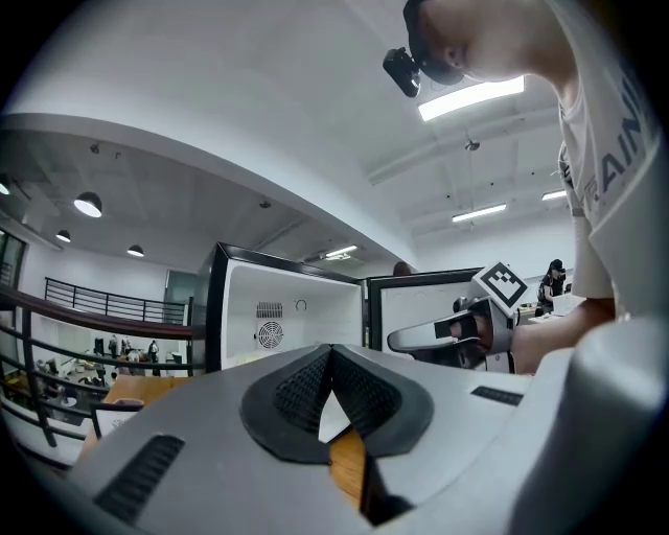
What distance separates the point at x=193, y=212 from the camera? I'd estimate 2.53 m.
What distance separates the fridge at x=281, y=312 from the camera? I'd estimate 0.48 m.
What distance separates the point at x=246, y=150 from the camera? I'd estimate 1.04 m.
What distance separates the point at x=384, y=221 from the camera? I'd estimate 3.02 m.
